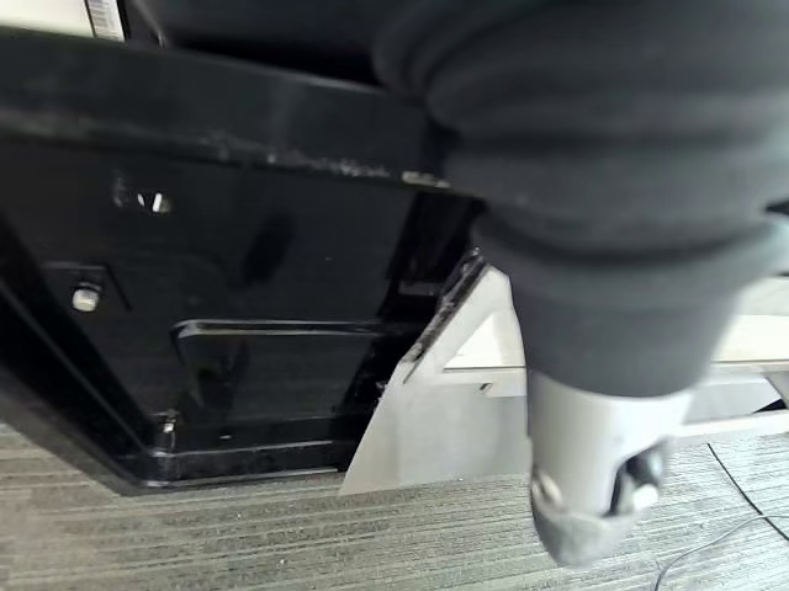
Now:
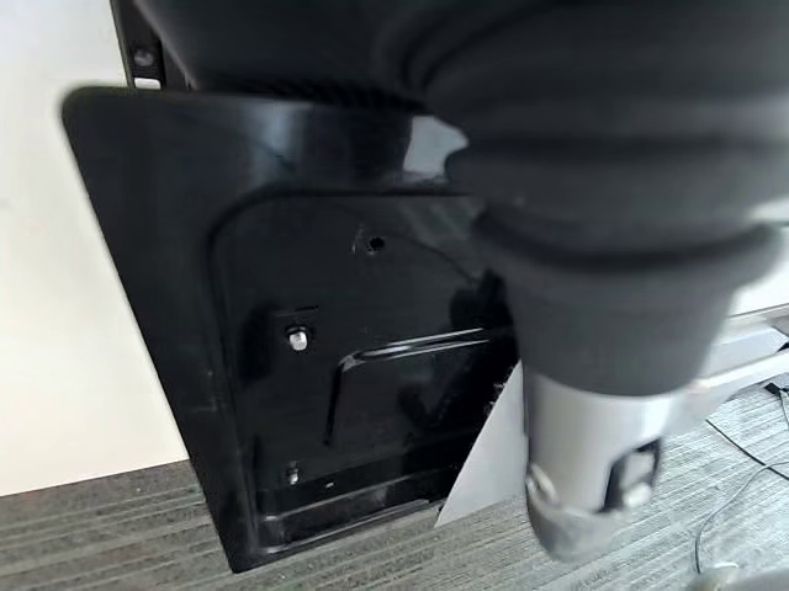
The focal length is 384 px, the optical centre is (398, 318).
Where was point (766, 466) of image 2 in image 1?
[763, 515]
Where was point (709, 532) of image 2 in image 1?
[678, 568]
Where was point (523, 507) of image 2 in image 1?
[490, 501]
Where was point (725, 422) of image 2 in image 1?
[734, 461]
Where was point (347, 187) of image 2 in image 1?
moved
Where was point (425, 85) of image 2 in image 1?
on the gripper
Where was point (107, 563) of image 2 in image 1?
[78, 467]
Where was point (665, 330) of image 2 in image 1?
on the gripper
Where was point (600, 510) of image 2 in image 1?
on the gripper
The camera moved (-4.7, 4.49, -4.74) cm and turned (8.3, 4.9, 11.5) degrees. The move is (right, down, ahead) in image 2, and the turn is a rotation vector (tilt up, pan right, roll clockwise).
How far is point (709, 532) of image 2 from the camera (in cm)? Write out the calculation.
Same point in image 1: (678, 568)
Lens distortion: small
With the camera's turn undone = (678, 568) rotated by (-8.3, -4.9, -11.5) degrees = (705, 572)
Shift in y = 572 - 532 = 40 px
Pixels from centre = 572 - 318 = 254 px
Depth = (focal length * move down - pixels from centre * move ahead) / shift = (384 * 4.49 - 254 * (-4.74)) / 40 = (1724.16 - (-1203.96)) / 40 = 2928.12 / 40 = 73.2 cm
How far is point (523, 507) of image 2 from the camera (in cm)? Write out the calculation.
Same point in image 1: (490, 501)
Lens distortion: small
With the camera's turn undone = (490, 501) rotated by (-8.3, -4.9, -11.5) degrees = (504, 549)
Shift in y = 549 - 507 = 42 px
Pixels from centre = 549 - 318 = 231 px
Depth = (focal length * move down - pixels from centre * move ahead) / shift = (384 * 4.49 - 231 * (-4.74)) / 42 = (1724.16 - (-1094.94)) / 42 = 2819.1 / 42 = 67.1 cm
